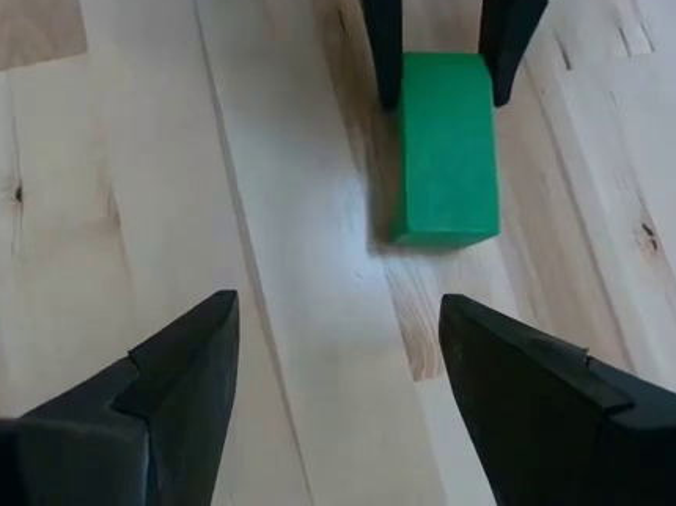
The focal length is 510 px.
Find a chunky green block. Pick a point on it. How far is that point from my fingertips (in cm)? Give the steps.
Where the fingertips would meet: pixel (348, 311), depth ≈ 10.9 cm
Chunky green block: pixel (450, 212), depth ≈ 15.7 cm
Ahead = object depth − fingertip depth = 15.7 − 10.9 = 4.8 cm
Right of the fingertips ≈ 3.6 cm
Down from the fingertips ≈ -2.2 cm
Distance = √(ahead² + right² + down²) = √(4.8² + 3.6² + (-2.2)²) = 6.4 cm
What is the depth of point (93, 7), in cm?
19.5
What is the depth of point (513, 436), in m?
0.08
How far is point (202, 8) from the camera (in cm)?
19.7
